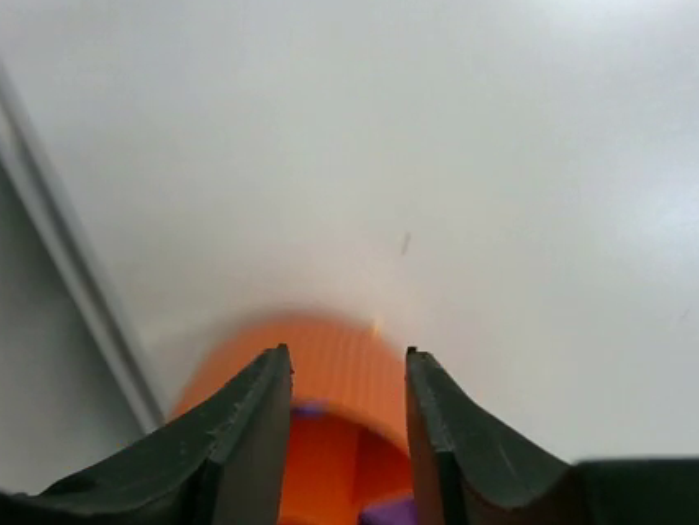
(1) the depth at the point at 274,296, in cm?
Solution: 35.8 centimetres.
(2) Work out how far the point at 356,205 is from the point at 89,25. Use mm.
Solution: 152 millimetres.
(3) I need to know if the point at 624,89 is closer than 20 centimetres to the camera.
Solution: No.
